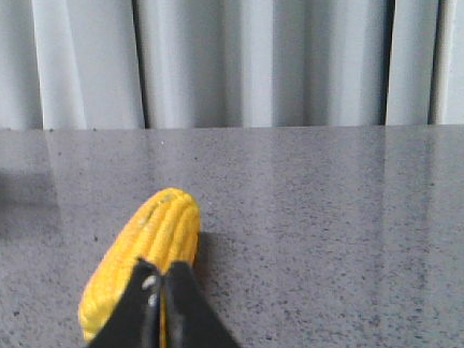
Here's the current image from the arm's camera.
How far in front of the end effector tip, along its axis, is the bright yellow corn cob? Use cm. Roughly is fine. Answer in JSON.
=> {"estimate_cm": 16}
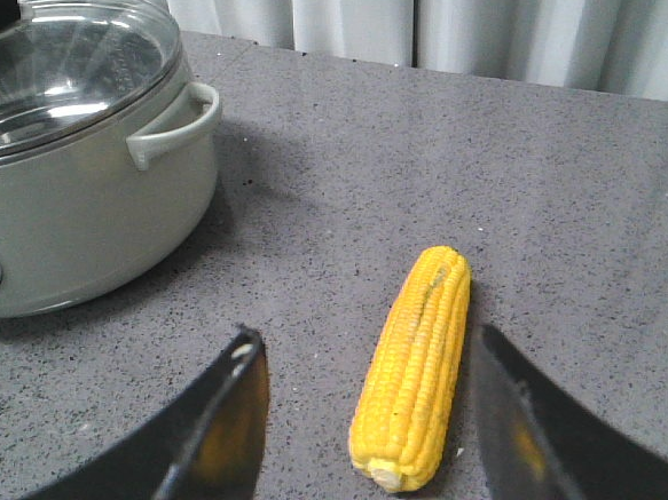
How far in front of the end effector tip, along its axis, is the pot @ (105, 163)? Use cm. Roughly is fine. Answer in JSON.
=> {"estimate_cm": 22}
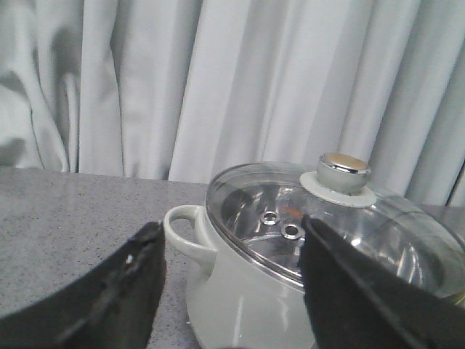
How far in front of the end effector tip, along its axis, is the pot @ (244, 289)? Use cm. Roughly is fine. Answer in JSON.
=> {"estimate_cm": 12}
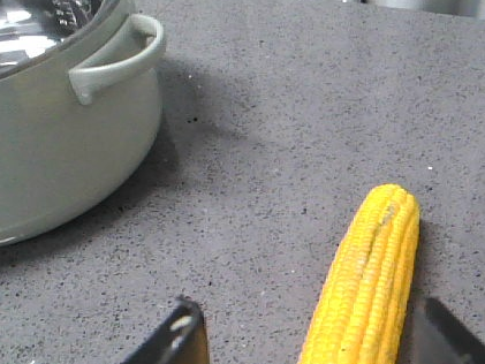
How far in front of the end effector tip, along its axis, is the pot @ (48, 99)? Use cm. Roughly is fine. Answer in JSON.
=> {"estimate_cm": 23}
